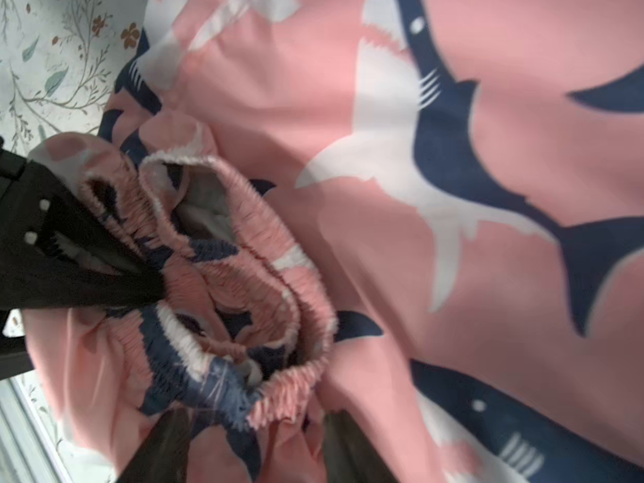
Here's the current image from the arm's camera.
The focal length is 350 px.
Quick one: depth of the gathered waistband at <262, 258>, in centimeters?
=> 15 centimeters
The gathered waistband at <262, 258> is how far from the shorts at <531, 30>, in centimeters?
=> 12 centimeters
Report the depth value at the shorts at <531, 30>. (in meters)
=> 0.12 meters
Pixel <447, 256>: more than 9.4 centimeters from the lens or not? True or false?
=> True
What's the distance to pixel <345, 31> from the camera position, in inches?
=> 6 inches
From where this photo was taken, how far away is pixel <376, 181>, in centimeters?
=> 15 centimeters
